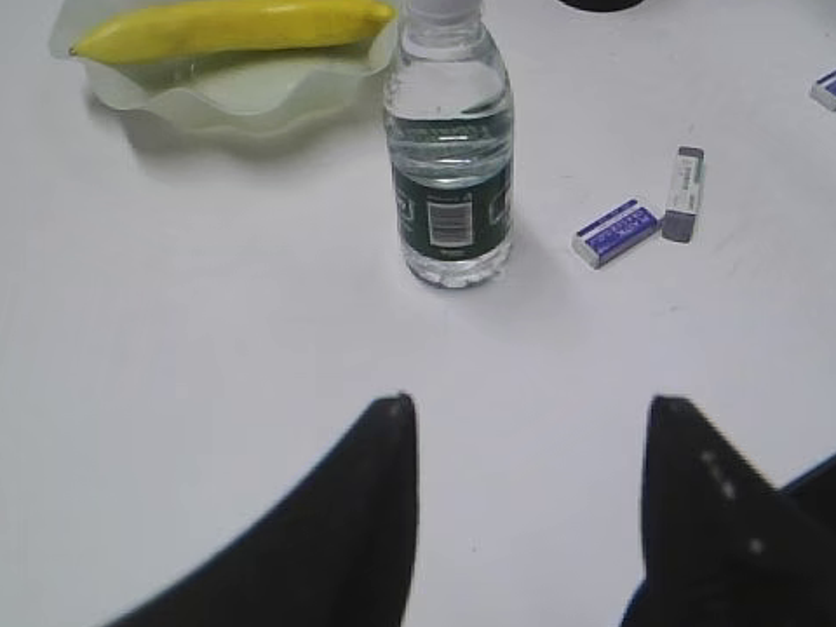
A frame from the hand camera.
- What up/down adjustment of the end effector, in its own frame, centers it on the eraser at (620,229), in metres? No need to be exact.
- Down 0.09 m
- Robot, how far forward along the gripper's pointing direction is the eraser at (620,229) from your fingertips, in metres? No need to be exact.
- About 0.33 m
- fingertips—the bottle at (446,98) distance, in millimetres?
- About 252 mm
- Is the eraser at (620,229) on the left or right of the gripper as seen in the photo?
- Right
